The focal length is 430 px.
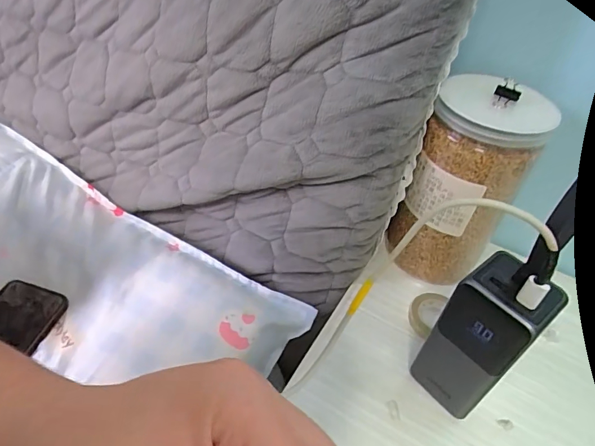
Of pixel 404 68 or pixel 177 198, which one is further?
pixel 177 198

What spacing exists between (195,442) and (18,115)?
0.596 m

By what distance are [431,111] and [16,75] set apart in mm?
518

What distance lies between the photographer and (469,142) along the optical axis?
0.340 metres

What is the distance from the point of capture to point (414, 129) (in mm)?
346

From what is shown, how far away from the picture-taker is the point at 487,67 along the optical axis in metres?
0.383

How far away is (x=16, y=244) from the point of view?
1.516 feet

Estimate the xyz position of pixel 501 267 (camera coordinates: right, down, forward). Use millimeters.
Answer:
(135, 29, 284)

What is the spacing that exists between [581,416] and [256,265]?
0.321m

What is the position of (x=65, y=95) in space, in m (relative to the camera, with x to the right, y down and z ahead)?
(-0.266, -0.146, 0.490)

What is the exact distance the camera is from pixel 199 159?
17.04 inches

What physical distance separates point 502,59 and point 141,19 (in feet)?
1.095

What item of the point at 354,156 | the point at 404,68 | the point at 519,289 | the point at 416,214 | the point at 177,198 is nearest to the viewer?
the point at 519,289

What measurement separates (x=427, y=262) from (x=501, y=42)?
20.7 centimetres

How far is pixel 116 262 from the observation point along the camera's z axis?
45.0 cm

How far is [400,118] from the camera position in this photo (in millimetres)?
337

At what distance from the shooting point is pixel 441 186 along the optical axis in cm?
36.6

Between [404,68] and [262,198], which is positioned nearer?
[404,68]

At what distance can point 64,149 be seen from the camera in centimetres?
55.1

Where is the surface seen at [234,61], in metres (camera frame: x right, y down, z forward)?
(-0.055, -0.139, 0.368)

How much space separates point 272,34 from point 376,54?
0.085 metres

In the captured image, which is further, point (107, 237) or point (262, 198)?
point (107, 237)

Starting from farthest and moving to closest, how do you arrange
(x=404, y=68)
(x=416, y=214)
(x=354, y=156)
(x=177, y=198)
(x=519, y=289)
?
(x=177, y=198)
(x=416, y=214)
(x=354, y=156)
(x=404, y=68)
(x=519, y=289)
